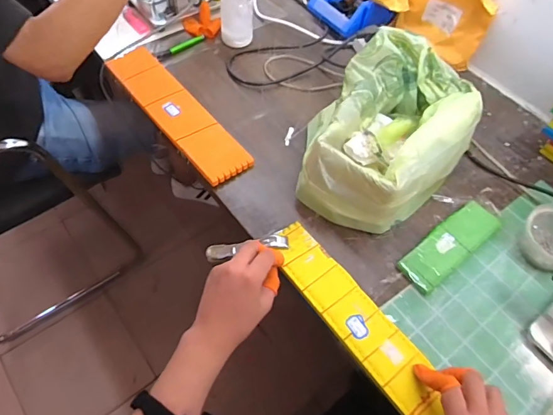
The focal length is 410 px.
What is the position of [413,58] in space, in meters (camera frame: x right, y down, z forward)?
(0.221, -0.240, 0.660)

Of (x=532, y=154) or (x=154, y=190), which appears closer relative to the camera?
(x=532, y=154)

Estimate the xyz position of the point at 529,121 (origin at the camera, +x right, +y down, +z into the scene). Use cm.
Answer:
(46.8, -15.9, 75.9)

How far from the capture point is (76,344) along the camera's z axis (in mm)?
1122

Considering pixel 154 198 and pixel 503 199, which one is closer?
pixel 503 199

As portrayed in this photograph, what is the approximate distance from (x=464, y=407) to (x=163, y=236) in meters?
1.040

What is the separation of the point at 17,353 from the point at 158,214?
54.6 centimetres

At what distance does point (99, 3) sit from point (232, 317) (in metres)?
0.494

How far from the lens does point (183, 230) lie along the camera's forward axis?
4.252ft

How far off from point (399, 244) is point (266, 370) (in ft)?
2.311

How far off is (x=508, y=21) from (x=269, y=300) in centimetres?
65.2

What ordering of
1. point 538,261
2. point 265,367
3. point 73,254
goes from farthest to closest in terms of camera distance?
point 73,254 → point 265,367 → point 538,261

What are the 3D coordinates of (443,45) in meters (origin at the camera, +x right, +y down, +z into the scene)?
(0.333, -0.322, 0.817)

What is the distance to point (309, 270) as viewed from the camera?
546 mm

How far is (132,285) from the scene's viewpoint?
122.8 cm

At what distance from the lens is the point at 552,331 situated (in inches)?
20.47

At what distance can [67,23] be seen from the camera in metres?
0.598

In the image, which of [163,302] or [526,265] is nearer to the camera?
[526,265]

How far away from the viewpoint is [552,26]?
0.683 m

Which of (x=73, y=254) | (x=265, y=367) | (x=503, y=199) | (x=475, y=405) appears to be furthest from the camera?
(x=73, y=254)

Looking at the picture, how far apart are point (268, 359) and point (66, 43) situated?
908mm

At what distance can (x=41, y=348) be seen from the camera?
1118 millimetres

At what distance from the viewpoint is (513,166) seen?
705 mm
